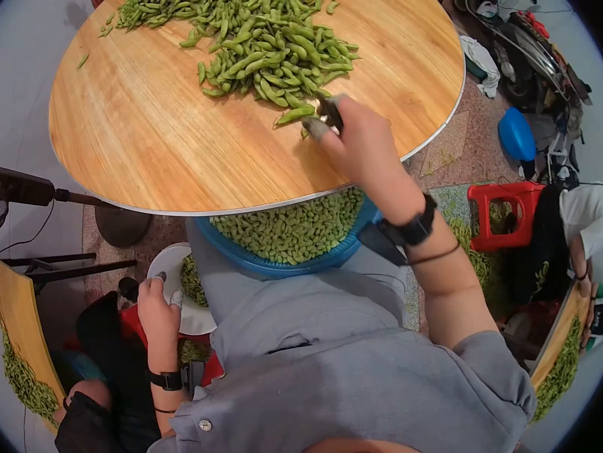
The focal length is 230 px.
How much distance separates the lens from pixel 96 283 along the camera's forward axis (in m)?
0.970

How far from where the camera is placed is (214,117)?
283 mm

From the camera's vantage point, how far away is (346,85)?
300 millimetres

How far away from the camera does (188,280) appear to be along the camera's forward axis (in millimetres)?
883

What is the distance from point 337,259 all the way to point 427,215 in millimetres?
262

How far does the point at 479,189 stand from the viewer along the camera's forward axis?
1074 millimetres

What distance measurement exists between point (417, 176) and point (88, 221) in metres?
1.933

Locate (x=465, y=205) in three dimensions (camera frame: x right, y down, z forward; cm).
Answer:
(98.3, -11.0, 112.6)

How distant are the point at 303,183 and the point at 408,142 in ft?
0.578

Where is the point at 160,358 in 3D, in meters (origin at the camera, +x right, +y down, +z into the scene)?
(-0.217, 0.212, 0.271)

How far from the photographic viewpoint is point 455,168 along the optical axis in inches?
44.78

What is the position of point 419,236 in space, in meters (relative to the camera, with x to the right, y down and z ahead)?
(0.134, 0.012, 0.238)

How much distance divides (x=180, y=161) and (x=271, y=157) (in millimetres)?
129

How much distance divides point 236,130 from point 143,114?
17.0cm

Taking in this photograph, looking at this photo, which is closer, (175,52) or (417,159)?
(175,52)

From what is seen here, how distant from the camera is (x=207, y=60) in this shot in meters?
0.285

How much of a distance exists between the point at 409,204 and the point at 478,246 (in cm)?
121.8

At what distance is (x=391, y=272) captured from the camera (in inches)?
18.79

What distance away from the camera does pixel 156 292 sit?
32.4 centimetres
